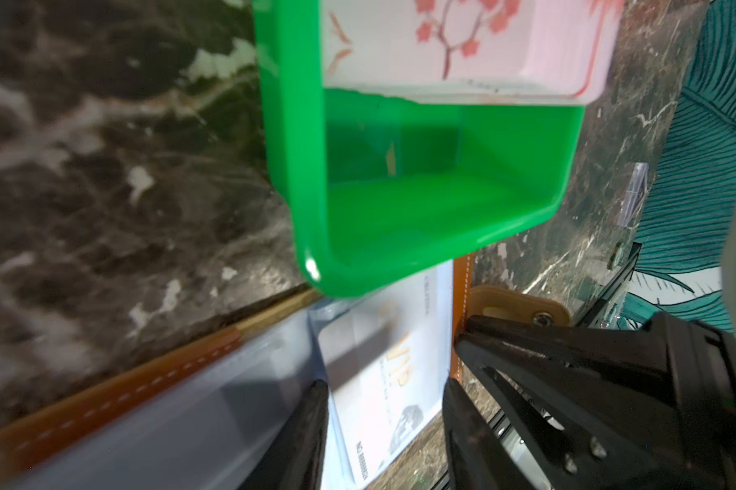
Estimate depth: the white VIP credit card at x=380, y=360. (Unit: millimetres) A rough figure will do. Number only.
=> 106
